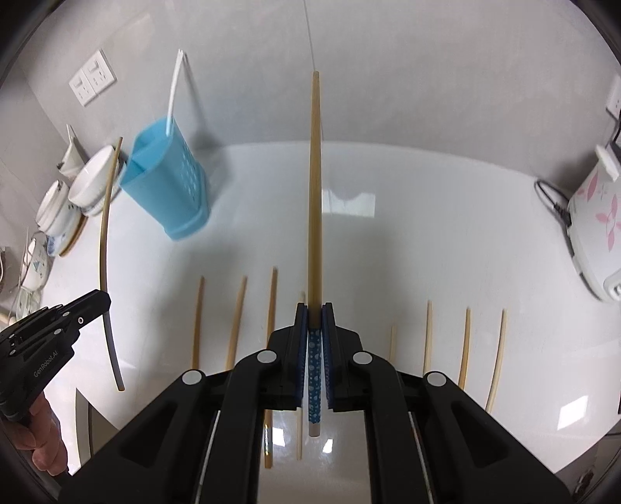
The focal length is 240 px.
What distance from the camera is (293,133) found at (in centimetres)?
36.9

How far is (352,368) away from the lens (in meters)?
0.070

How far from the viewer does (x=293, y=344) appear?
84 millimetres

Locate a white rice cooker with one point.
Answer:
(598, 216)

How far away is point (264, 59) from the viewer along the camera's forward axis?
0.247 meters

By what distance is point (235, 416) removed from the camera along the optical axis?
0.046 metres

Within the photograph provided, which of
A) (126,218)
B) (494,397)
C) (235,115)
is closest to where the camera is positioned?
(494,397)

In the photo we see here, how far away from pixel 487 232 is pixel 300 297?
0.886 ft

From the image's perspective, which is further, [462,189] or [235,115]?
[235,115]

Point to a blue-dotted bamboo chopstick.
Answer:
(314,185)

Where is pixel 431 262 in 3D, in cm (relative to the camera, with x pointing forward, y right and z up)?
(26.5, 13.8, -1.1)

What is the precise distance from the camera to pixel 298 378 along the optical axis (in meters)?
0.069

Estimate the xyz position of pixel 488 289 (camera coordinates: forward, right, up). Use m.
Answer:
(0.238, 0.213, -0.046)

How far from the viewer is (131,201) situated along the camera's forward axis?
15.54 inches

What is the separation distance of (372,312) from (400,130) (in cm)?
28.0

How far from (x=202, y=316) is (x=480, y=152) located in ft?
1.625

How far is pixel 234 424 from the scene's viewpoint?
44mm

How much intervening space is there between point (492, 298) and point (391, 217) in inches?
6.73

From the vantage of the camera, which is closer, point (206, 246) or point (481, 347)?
point (481, 347)
